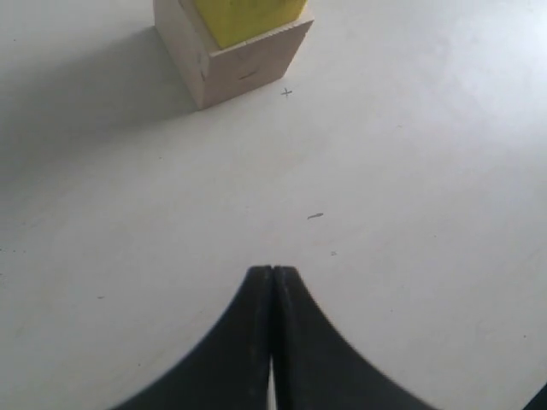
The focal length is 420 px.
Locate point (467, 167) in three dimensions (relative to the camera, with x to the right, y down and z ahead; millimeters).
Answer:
(175, -16, 379)

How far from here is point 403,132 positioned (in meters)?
0.373

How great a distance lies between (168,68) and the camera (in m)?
0.336

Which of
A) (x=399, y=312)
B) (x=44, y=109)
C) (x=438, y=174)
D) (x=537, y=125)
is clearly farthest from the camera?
(x=537, y=125)

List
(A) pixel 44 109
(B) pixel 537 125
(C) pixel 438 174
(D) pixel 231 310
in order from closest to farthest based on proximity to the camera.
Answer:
(D) pixel 231 310, (A) pixel 44 109, (C) pixel 438 174, (B) pixel 537 125

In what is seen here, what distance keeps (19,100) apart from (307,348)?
0.309 metres

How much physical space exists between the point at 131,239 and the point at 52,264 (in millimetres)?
51

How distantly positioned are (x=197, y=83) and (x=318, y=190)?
12.5 centimetres

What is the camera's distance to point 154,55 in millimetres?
336

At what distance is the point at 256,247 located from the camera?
1.042 feet

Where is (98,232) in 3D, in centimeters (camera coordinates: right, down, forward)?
(-12.1, 3.2, 29.5)

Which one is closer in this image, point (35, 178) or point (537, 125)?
point (35, 178)

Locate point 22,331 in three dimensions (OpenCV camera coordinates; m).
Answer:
(-0.158, 0.093, 0.270)

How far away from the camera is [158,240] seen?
303 mm

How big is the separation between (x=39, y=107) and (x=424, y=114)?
1.032 feet

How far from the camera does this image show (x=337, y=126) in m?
0.359

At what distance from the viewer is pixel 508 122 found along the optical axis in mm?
402

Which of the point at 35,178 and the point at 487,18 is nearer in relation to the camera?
the point at 35,178

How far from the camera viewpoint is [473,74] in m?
0.406

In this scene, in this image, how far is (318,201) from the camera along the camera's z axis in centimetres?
33.8

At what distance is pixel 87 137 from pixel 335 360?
11.22 inches

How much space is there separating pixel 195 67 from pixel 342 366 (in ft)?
0.835

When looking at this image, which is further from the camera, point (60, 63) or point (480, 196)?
point (480, 196)
